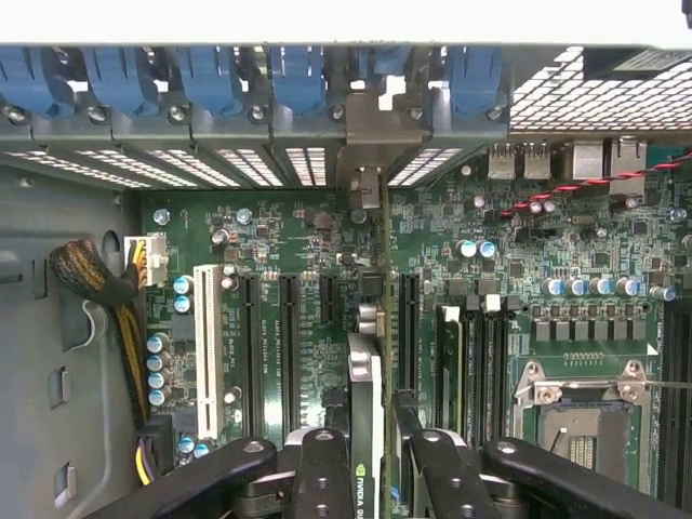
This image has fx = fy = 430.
Input: Give an estimate of the distance between the slim black gpu card at (366, 431) and the green motherboard at (519, 249). I need it in mm. Answer in a sentence.
Output: It comes to 131 mm.
Input: Where along the depth axis is the slim black gpu card at (366, 431), counting from the camera, in mm? Tell me briefly.
Output: Close to 149 mm.
Input: Give me the depth of the green motherboard at (519, 249). I need it in mm. Tell me briefly.
Output: About 223 mm from the camera.
Input: Give me the direct distance from the surface at (656, 105) to the surface at (319, 22). I need it in mm. Tell me briefly.
Output: About 146 mm apart.
Input: Find the depth of the surface at (656, 105). I need it in mm. Tell me briefly.
Output: About 153 mm from the camera.
Input: In this image, is the surface at (479, 120) over 300 mm away from the camera? (Y/N)
Output: N
Input: Work out how far the surface at (89, 275) is from the surface at (591, 293). I need it in mm. Tell me briefly.
Output: Straight line: 236 mm.
Input: How far is the surface at (534, 95) from where the picture was taken, in mm? Tell me briefly.
Output: Looks like 141 mm.
